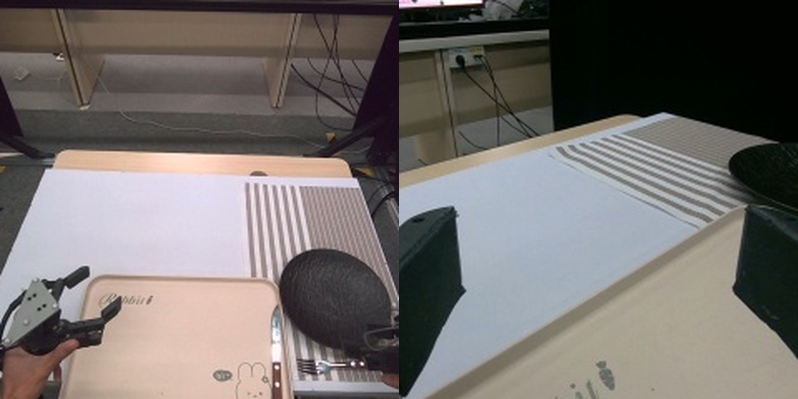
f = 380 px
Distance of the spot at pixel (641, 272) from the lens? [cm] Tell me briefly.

Roughly 30.4 cm from the viewpoint.

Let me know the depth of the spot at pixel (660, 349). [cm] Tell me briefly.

Depth: 24.5 cm.

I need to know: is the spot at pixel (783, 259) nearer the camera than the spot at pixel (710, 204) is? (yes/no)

Yes

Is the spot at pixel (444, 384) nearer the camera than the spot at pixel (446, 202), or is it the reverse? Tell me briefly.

It looks like the spot at pixel (444, 384) is nearer.

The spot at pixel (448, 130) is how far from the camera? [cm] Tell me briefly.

It's 155.4 cm away.

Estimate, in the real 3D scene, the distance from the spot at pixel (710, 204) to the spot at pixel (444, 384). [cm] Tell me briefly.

Somewhere around 32.6 cm.

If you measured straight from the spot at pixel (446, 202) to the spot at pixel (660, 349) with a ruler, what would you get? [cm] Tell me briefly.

They're about 28.4 cm apart.

